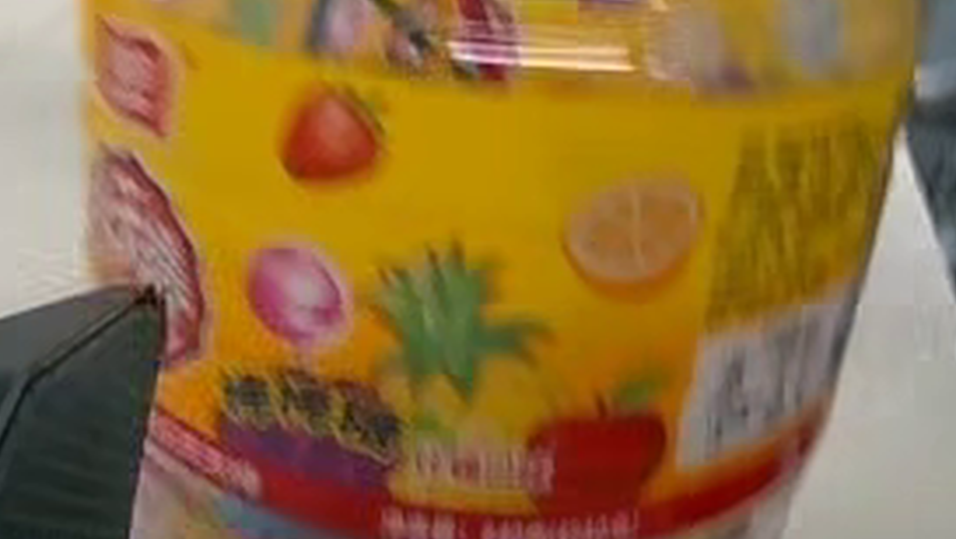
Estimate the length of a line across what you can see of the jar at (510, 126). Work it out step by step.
Physical size ≈ 10.7 cm
Opposite edges: (85, 126), (901, 126)
Apparent size = 901 - 85 = 816 px
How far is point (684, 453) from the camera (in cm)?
18.1
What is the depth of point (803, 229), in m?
0.174
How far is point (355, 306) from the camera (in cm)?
16.1
